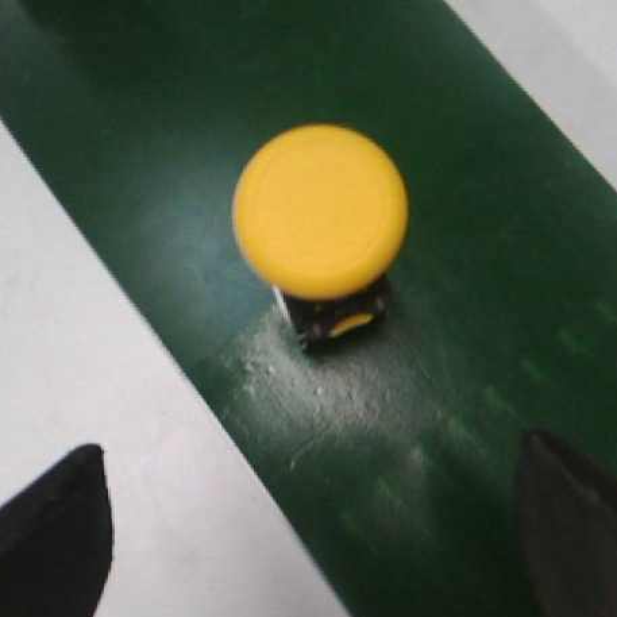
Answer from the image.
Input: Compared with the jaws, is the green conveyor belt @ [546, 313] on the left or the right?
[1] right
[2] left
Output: 1
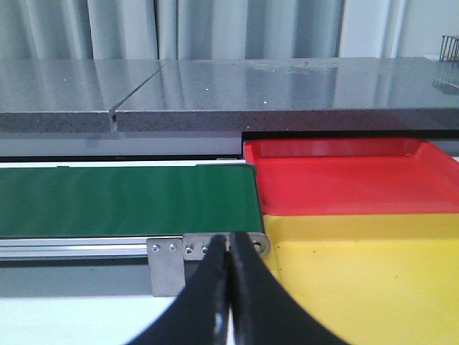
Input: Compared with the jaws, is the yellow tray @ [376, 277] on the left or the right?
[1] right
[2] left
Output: 1
